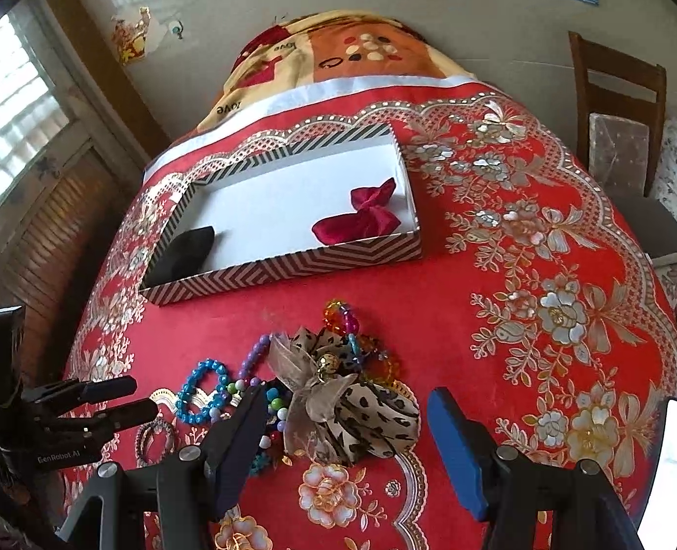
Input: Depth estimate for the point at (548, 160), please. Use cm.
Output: 31.0 cm.
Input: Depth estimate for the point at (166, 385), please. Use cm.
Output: 26.7 cm.
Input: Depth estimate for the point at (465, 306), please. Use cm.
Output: 23.1 cm.
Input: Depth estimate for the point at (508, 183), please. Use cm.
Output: 30.4 cm.
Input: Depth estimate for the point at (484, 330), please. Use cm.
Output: 21.3 cm.
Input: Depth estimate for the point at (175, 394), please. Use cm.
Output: 25.6 cm.
